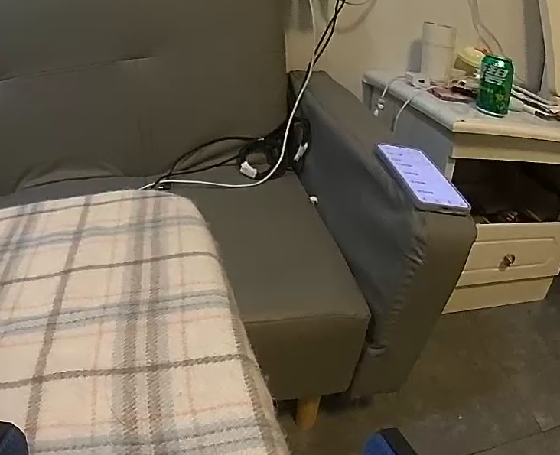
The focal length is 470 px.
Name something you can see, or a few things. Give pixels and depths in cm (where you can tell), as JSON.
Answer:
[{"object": "green can", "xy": [496, 84], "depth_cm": 77.8}, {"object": "nightstand", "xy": [502, 169]}, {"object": "grey sofa", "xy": [59, 94], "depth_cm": 80.4}, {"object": "phone", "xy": [424, 175], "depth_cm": 58.2}]

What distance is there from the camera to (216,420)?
183 millimetres

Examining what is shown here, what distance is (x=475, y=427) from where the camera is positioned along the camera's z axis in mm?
745

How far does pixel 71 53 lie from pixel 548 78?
115.6 cm

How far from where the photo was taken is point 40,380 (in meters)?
0.191

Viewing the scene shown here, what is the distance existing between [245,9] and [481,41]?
65.4 centimetres

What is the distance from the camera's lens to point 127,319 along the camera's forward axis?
0.772 ft

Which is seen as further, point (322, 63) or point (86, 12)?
point (322, 63)

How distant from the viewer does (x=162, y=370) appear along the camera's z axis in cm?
20.6

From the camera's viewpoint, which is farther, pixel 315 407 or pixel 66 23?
pixel 66 23

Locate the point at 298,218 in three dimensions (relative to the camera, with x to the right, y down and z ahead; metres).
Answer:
(0.030, -0.015, 0.762)

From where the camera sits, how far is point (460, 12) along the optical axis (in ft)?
3.451

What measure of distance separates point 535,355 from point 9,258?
1.020 meters

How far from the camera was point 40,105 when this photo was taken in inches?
31.60

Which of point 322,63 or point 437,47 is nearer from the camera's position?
point 437,47

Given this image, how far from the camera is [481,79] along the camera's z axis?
800mm

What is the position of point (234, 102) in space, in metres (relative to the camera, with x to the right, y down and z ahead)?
(-0.081, -0.244, 0.892)

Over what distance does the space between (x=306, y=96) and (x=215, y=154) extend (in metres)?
0.209
